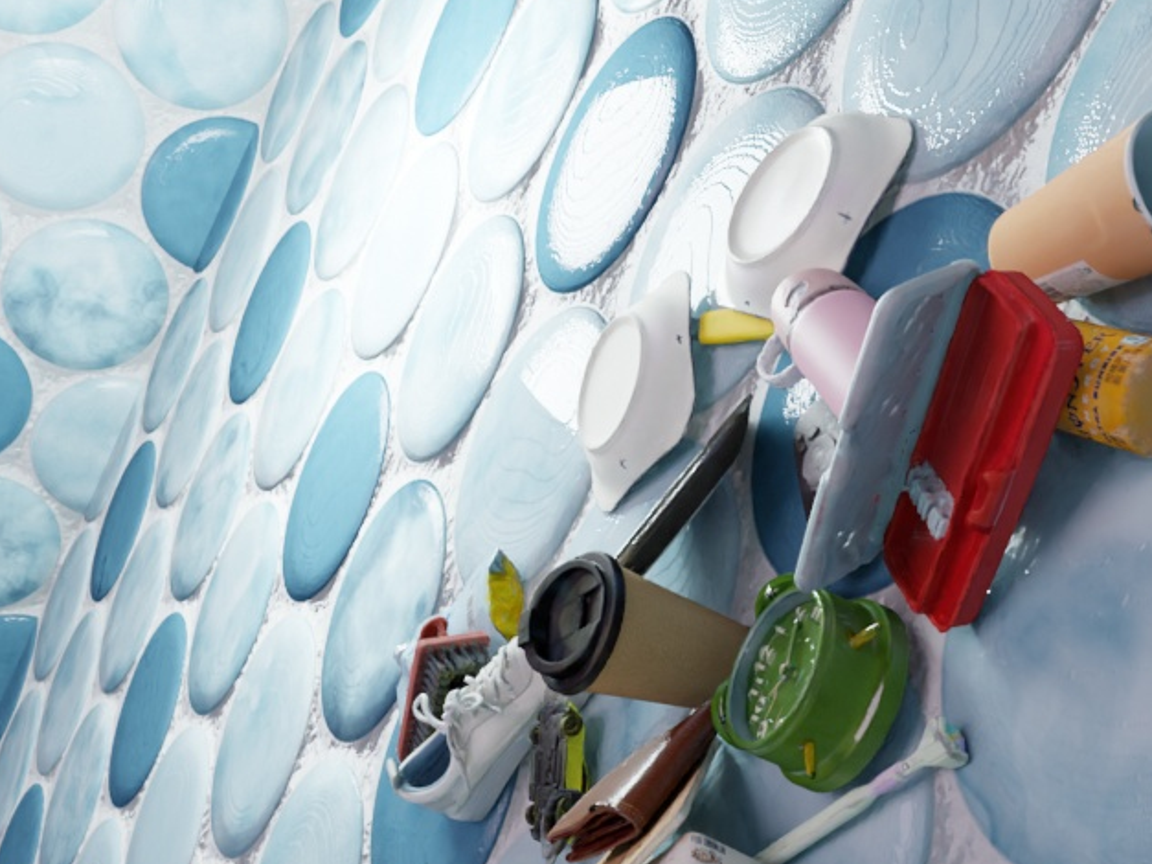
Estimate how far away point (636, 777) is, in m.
1.060
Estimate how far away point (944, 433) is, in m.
0.831
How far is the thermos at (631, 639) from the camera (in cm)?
107.4
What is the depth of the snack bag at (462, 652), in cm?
145.1
